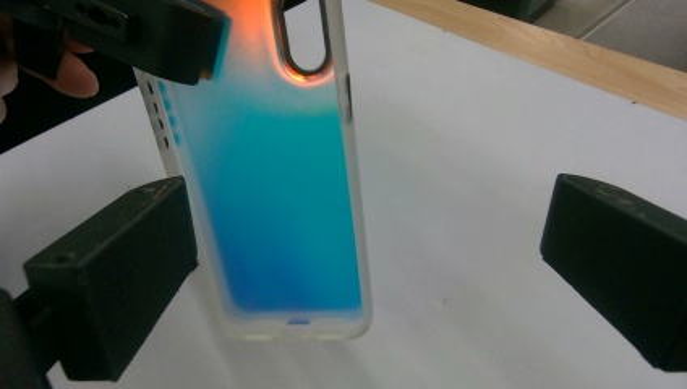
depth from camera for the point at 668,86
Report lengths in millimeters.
335
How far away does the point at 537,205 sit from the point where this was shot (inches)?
9.8
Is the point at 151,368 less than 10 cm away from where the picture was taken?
No.
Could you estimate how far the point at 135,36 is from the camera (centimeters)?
10.4
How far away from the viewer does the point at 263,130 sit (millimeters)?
126
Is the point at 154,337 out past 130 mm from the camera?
Yes.
